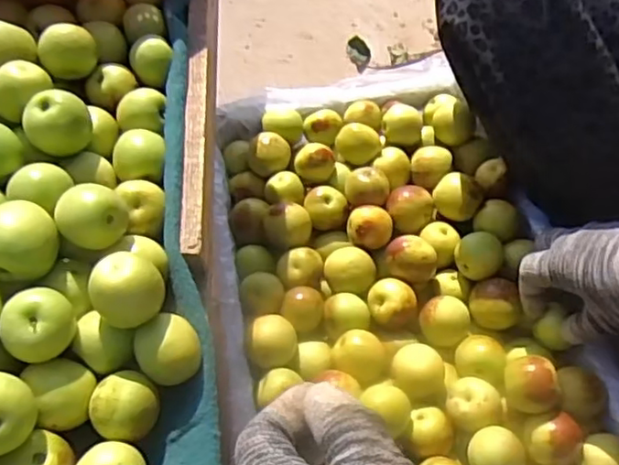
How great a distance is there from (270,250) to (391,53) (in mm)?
550

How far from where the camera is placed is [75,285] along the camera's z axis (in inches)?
13.03

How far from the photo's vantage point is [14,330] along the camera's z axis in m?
0.29

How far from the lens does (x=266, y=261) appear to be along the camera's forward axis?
20.84 inches

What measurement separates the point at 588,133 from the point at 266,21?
28.19 inches

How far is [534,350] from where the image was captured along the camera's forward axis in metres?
0.48

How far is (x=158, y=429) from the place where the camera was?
12.57 inches

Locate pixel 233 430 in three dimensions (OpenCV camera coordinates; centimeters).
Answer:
(-5.4, 14.0, 44.2)

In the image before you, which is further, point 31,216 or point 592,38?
point 592,38

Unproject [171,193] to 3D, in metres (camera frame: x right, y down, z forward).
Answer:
(-0.080, -0.023, 0.364)

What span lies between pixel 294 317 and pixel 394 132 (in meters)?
0.20

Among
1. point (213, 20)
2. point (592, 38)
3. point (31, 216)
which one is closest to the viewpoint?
point (31, 216)

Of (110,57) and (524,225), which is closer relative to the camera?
(110,57)

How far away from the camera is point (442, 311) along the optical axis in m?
0.49

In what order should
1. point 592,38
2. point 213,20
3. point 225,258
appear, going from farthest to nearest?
point 225,258 → point 213,20 → point 592,38

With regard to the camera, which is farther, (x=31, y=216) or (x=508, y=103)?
(x=508, y=103)

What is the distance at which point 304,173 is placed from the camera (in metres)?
0.56

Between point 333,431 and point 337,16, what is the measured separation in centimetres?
91.7

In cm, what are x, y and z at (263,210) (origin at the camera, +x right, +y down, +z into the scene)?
(-4.0, -1.9, 54.0)

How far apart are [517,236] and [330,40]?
0.59m

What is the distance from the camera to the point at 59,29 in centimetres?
39.2

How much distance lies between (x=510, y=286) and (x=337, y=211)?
0.15 metres

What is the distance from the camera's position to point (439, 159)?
55.7cm
